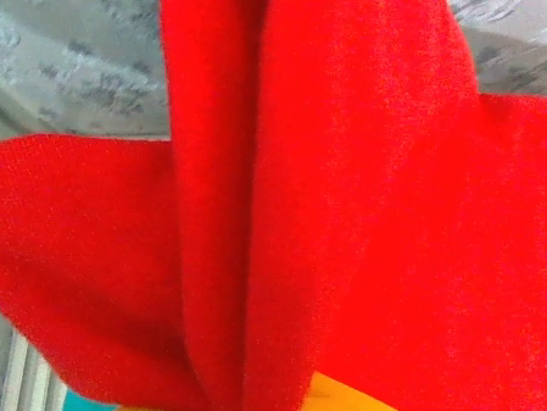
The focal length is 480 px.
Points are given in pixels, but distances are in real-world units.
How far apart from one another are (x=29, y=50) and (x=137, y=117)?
7.7 cm

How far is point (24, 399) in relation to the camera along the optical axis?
288 mm

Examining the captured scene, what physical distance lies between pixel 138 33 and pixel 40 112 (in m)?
0.117

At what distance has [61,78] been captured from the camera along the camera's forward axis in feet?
0.878

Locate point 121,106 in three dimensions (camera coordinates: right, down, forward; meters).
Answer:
(-0.095, -0.062, 0.295)

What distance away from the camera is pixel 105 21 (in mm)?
221

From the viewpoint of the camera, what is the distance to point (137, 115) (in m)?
0.304

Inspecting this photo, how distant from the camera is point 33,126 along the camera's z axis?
31.0 cm

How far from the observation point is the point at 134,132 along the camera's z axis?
32.8cm

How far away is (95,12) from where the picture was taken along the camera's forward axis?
216 mm

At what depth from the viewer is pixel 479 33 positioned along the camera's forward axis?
0.727 feet

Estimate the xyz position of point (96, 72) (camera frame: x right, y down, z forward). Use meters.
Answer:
(-0.098, -0.074, 0.261)

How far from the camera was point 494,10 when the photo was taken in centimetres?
20.8

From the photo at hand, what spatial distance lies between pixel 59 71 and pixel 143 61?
0.167ft

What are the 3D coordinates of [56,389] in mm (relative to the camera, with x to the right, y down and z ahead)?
(-135, 115, 287)
